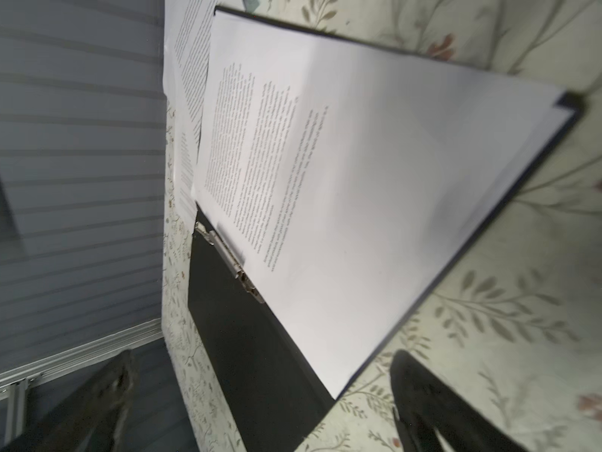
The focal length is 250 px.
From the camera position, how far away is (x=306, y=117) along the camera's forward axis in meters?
0.193

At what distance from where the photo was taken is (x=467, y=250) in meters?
0.134

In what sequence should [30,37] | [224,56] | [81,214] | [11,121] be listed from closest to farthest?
[224,56] → [30,37] → [11,121] → [81,214]

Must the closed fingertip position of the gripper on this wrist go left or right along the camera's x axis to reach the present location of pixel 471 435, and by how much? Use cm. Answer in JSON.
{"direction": "right", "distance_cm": 5.6}

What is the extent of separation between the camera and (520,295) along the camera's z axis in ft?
0.405

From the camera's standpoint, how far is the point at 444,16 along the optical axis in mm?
124

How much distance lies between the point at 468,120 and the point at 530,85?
2.0 cm

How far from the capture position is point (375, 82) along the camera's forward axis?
151 mm

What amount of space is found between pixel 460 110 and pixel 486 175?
1.18 inches

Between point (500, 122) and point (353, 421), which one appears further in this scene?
point (353, 421)

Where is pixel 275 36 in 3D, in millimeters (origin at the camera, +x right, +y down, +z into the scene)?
(-22, -145, 203)

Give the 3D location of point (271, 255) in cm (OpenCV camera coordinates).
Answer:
(-3.2, 2.7, 25.2)

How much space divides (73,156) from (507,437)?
24.45 inches

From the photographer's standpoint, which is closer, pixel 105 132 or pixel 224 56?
pixel 224 56

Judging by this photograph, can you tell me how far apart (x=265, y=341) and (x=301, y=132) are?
21.6 centimetres

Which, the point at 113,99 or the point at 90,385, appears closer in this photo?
the point at 90,385

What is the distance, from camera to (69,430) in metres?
0.055

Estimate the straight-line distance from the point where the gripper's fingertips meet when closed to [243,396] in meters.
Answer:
0.328

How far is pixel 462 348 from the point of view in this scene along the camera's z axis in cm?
14.3

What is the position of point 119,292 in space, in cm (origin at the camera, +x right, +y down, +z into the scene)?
(-52.6, 18.0, 67.0)

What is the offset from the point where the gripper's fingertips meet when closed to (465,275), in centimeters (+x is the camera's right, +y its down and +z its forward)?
(9.3, -2.6, 4.2)

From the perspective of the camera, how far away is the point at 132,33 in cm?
38.5

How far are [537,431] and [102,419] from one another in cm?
17.1

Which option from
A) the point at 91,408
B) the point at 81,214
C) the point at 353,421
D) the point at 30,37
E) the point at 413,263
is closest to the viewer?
the point at 91,408

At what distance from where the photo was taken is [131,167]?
0.502 metres

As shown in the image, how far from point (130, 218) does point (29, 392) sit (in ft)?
1.795

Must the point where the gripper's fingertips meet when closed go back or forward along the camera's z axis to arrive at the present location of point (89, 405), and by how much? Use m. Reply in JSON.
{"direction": "back", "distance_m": 0.033}
